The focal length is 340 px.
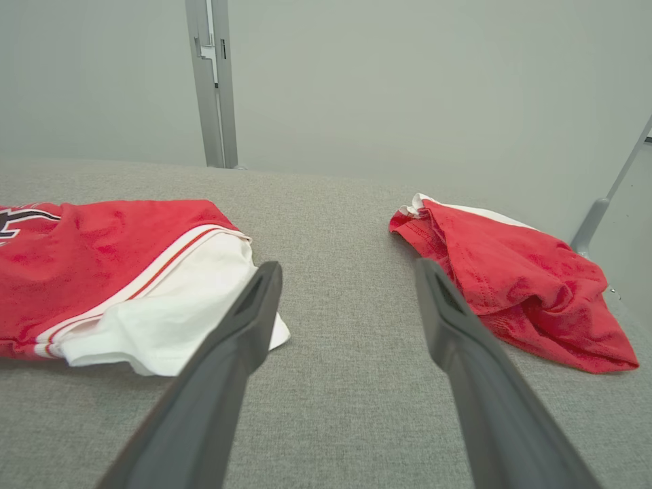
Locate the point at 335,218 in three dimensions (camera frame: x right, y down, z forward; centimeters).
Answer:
(1.0, -2.8, 36.7)

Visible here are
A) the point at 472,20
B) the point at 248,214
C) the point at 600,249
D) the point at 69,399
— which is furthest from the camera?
the point at 600,249

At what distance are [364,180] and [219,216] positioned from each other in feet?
0.816

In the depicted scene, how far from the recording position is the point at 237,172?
0.469 meters

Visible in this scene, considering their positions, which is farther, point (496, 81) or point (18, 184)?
point (496, 81)

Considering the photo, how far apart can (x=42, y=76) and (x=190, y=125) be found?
30.8 centimetres

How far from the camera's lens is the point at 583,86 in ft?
2.298

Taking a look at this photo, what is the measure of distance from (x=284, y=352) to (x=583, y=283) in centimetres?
23.8

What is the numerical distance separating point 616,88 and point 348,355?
893mm

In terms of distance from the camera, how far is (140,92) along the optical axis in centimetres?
70.2

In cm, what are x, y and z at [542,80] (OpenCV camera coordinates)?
(46.6, -35.3, 69.5)

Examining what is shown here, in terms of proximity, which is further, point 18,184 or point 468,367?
point 18,184

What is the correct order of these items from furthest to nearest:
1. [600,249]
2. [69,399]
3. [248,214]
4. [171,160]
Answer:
[600,249]
[171,160]
[248,214]
[69,399]

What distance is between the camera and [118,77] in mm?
686

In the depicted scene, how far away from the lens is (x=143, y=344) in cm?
19.3

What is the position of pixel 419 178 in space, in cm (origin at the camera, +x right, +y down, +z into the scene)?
(23.2, -16.2, 82.6)

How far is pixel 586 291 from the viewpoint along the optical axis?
0.244 m

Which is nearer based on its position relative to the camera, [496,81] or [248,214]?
[248,214]

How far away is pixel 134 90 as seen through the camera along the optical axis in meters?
0.700

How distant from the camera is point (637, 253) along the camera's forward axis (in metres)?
1.638

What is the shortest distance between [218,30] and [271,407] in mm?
710

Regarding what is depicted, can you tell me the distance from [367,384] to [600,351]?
17.4 centimetres

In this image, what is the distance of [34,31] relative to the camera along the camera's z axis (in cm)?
63.4
